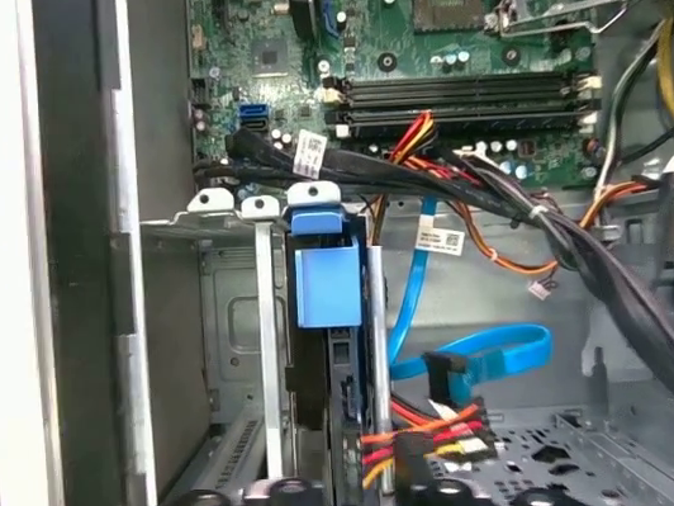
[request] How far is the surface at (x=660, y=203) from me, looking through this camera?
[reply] Around 23.4 cm
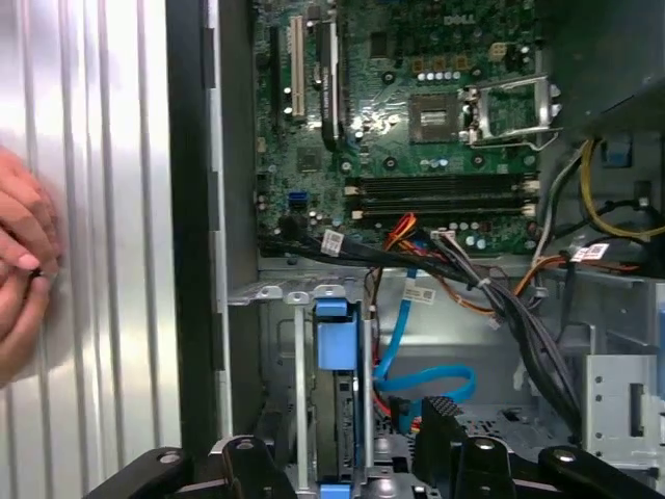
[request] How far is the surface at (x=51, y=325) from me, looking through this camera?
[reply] Around 41.4 cm
